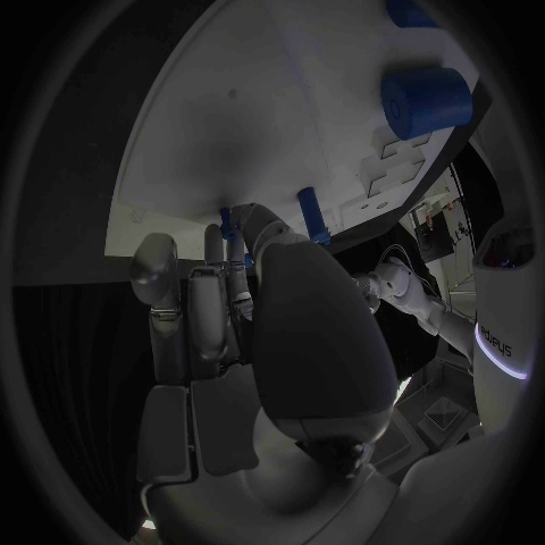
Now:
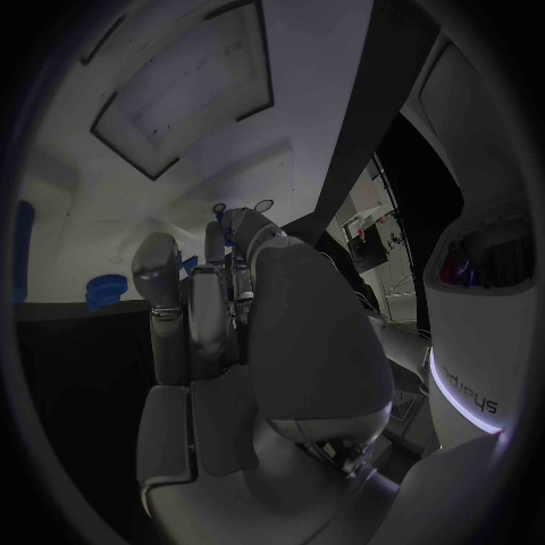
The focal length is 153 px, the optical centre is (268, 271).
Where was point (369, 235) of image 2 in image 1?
[436, 223]
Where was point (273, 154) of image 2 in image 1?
[398, 185]
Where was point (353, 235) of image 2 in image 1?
[421, 221]
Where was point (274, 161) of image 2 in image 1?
[397, 187]
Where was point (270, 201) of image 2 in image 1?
[385, 203]
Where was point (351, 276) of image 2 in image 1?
[417, 264]
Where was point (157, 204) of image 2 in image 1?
[340, 201]
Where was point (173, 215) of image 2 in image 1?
[344, 207]
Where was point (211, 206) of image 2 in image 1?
[362, 204]
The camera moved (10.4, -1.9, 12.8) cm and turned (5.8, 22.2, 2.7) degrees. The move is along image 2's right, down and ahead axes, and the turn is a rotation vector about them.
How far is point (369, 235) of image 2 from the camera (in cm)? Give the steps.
Match in image 1: (436, 223)
Lens distortion: too large to triangulate
Estimated depth: about 135.2 cm
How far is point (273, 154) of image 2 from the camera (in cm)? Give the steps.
Match in image 1: (398, 185)
Lens distortion: too large to triangulate
Estimated depth: about 9.9 cm
